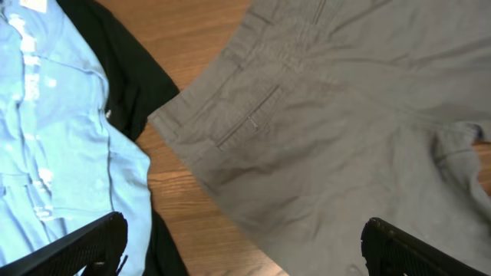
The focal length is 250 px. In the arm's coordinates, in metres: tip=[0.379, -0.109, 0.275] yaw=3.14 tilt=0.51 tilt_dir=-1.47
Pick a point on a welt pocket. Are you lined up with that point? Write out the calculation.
Welt pocket: pixel (253, 123)
Where the gripper would land: (256, 170)
Gap right in the picture ~ -0.004 m
Gap up in the picture ~ 0.072 m
Picture right, in the arm's axes = (cos(yaw), sin(yaw)) = (cos(3.14), sin(3.14)) = (-1.000, 0.002)
Picture up, in the arm's axes = (-sin(yaw), cos(yaw)) = (-0.002, -1.000)
Move = gap right * picture right + gap up * picture up = -0.004 * (-1.000, 0.002) + 0.072 * (-0.002, -1.000) = (0.004, -0.072) m
Goal = tip + move = (0.379, -0.109) + (0.004, -0.072) = (0.383, -0.181) m
Distance to move = sqrt(0.004**2 + (-0.072)**2) = 0.072 m
Lined up (within 0.02 m)? 0.072 >= 0.02, so no
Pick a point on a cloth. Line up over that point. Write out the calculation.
Cloth: pixel (324, 125)
Where the gripper would land: (256, 170)
Gap right in the picture ~ 0.103 m
Gap up in the picture ~ 0.068 m
Picture right, in the arm's axes = (cos(yaw), sin(yaw)) = (cos(3.14), sin(3.14)) = (-1.000, 0.002)
Picture up, in the arm's axes = (-sin(yaw), cos(yaw)) = (-0.002, -1.000)
Move = gap right * picture right + gap up * picture up = 0.103 * (-1.000, 0.002) + 0.068 * (-0.002, -1.000) = (-0.103, -0.068) m
Goal = tip + move = (0.379, -0.109) + (-0.103, -0.068) = (0.276, -0.177) m
Distance to move = sqrt((-0.103)**2 + (-0.068)**2) = 0.123 m
Lined up to begin with (within 0.02 m)? 0.123 >= 0.02, so no
